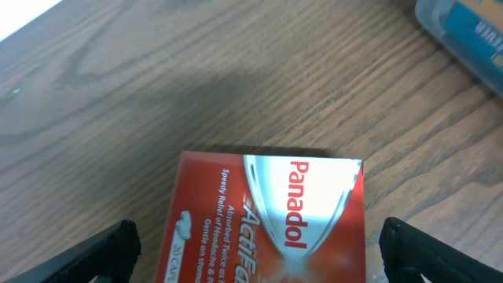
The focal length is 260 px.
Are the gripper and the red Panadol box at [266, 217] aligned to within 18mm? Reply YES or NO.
YES.

